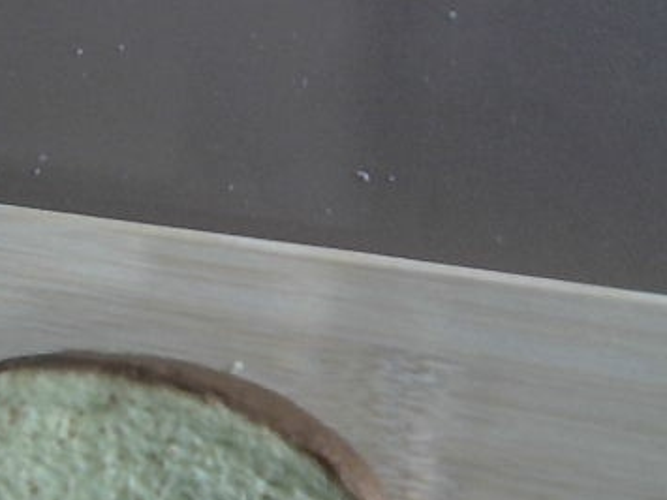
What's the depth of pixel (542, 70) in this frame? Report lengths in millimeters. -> Close to 181 millimeters.
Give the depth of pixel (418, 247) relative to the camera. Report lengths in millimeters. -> That's 186 millimeters.
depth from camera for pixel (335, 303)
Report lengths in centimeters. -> I'd say 17.5 centimeters.
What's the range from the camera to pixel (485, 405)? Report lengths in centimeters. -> The camera is 16.9 centimeters from pixel (485, 405).
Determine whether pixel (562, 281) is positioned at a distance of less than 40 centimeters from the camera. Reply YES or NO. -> YES
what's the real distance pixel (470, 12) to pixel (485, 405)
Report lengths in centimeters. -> It comes to 8.1 centimeters.
